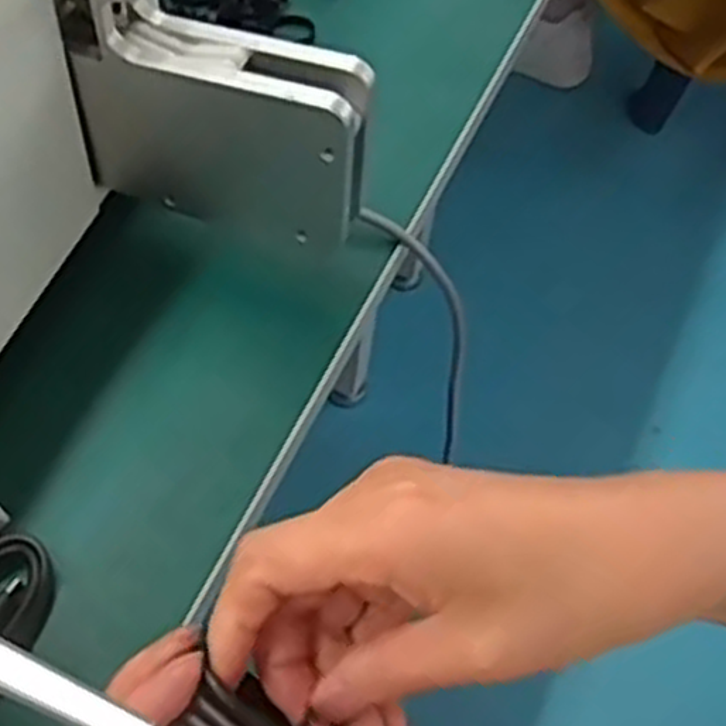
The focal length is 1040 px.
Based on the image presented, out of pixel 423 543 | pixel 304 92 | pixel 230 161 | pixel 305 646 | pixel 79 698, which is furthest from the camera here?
pixel 230 161

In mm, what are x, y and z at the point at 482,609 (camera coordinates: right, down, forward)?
(29, 61, 256)

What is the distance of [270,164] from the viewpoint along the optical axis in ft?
1.367

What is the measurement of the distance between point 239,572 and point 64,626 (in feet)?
0.511

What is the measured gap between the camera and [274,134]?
40.1cm

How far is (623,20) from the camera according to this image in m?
1.390

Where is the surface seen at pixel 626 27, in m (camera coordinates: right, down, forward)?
(0.344, -0.441, 1.403)

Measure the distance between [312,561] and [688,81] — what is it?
1.340 m

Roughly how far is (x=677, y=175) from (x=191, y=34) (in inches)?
52.05

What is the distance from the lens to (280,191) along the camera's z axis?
1.406 ft

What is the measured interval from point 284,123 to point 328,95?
0.022m

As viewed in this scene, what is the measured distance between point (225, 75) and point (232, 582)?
0.688 feet

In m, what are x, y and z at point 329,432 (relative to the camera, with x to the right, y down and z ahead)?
(-0.041, 0.084, 1.237)

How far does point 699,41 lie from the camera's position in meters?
1.349

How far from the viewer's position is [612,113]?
1553 millimetres

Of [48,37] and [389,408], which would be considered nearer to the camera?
[48,37]

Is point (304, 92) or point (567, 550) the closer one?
point (567, 550)

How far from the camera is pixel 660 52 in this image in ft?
4.608

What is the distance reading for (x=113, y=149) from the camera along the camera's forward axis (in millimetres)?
450

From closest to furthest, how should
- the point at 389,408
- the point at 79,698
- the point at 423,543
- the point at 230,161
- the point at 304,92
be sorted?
the point at 79,698 → the point at 423,543 → the point at 304,92 → the point at 230,161 → the point at 389,408

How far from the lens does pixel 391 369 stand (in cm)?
128.0

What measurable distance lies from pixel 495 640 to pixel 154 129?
265 mm
